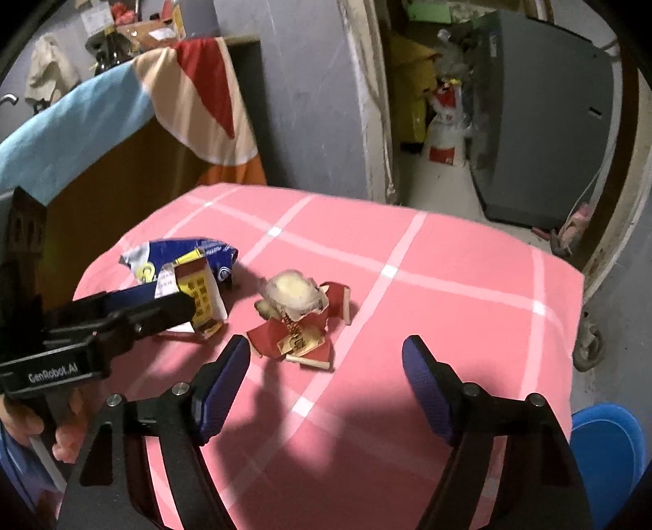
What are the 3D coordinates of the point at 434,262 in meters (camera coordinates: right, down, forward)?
(0.077, -0.006, 0.162)

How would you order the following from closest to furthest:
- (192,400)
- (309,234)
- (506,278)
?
(192,400)
(506,278)
(309,234)

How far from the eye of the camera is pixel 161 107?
0.859 ft

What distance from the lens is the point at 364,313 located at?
151mm

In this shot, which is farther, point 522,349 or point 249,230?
point 249,230

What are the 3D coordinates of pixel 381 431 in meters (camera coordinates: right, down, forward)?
(0.028, 0.076, 0.100)

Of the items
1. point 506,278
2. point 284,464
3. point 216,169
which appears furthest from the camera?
point 216,169

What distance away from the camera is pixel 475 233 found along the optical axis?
0.561 ft

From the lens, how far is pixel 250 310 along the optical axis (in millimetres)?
167

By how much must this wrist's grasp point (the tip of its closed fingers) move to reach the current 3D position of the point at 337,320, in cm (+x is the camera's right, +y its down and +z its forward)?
(0.7, -0.7, 2.2)

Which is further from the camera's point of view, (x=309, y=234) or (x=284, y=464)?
(x=309, y=234)

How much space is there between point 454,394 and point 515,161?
36.99 inches

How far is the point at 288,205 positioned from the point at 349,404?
185 mm

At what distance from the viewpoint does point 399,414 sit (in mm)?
103

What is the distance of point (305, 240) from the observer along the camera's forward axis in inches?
8.00

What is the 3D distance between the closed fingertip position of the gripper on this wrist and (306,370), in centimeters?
2.2

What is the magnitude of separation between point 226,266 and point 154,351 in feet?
0.298

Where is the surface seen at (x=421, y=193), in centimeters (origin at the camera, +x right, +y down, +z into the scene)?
(45.9, -36.8, 106.6)

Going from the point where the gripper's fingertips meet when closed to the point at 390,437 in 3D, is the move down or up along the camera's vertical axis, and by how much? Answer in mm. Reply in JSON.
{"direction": "down", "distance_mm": 41}

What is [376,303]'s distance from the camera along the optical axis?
0.504ft

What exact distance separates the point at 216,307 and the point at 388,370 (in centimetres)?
11.3

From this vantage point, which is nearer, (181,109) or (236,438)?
(236,438)

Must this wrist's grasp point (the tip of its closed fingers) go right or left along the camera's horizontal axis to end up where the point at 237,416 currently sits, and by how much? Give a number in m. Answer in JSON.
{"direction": "left", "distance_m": 0.049}

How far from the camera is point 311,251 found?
194 millimetres

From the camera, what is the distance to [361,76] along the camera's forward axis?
1.289 ft

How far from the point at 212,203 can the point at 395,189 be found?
0.494 metres

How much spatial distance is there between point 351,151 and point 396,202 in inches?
7.59
